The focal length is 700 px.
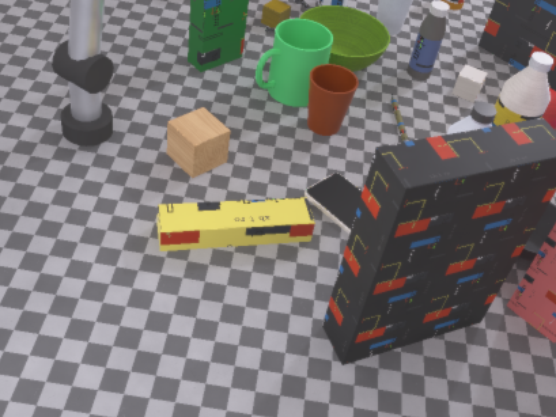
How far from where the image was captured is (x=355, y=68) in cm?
113.7

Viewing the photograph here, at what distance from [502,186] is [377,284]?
151 mm

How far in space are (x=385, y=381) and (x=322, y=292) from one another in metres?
0.132

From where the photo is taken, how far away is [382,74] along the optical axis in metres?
1.190

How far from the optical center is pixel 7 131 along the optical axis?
970 mm

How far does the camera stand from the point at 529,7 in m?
1.190

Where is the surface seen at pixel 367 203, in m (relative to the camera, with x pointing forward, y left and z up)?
(0.650, -0.084, 0.005)

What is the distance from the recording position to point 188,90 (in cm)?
108.6

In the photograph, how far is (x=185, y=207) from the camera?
865 mm

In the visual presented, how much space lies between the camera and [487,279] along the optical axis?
765 mm

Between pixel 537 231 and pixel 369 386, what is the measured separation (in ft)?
1.193

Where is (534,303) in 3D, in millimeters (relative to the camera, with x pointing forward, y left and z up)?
(831, -308, -114)

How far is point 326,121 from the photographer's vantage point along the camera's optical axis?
1029 millimetres
